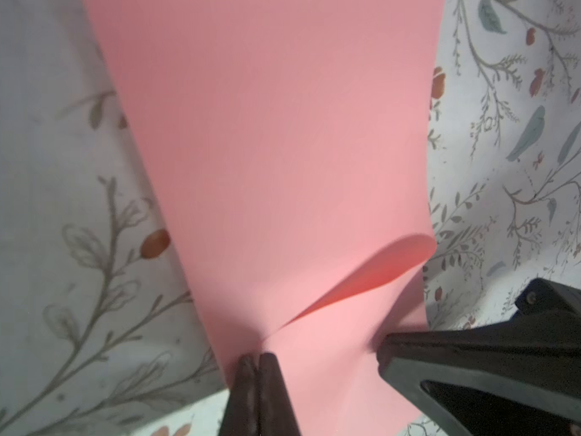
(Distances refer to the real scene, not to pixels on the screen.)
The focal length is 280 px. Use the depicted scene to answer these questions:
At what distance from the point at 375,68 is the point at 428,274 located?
0.10 meters

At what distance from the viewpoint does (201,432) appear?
0.10 m

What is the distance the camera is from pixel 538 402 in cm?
11.0

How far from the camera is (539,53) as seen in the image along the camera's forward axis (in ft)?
0.45

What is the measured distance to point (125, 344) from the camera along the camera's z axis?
7.0 centimetres

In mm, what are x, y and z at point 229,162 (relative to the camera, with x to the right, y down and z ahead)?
(-16, -13, 69)

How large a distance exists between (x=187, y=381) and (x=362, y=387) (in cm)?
9.3

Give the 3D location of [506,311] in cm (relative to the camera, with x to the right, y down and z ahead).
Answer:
(16.4, 6.7, 23.9)

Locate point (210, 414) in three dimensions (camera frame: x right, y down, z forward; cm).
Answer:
(-2.7, 6.2, 9.5)

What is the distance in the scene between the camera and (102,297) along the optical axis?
2.47 inches

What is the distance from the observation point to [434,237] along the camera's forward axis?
0.459ft

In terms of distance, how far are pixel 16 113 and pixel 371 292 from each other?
0.12m

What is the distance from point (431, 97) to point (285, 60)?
0.207ft

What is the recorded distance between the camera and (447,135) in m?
0.12

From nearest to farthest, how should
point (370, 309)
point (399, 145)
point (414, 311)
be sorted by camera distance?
point (399, 145) → point (370, 309) → point (414, 311)

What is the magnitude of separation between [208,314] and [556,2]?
0.602 feet

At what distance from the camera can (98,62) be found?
1.91 inches

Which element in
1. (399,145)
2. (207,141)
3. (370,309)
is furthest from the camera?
(370,309)

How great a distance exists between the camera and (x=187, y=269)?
0.07 metres

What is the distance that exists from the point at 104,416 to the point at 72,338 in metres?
0.03

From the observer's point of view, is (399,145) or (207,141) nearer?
(207,141)

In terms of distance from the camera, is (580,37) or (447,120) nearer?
(447,120)
